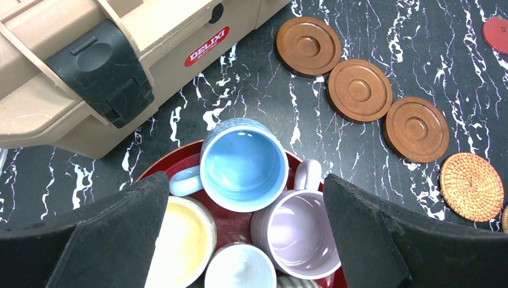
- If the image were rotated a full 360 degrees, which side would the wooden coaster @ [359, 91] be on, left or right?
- right
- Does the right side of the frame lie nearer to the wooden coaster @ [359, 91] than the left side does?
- yes
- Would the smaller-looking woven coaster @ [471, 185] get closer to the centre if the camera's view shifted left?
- no
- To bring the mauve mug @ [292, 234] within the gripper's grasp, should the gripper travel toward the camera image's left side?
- no
